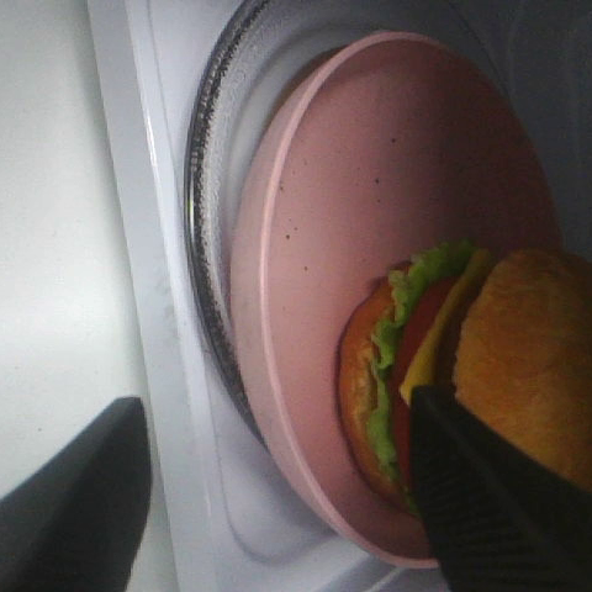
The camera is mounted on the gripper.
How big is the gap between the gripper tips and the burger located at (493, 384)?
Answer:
Roughly 11 centimetres
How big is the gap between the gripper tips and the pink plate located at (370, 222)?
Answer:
Roughly 17 centimetres
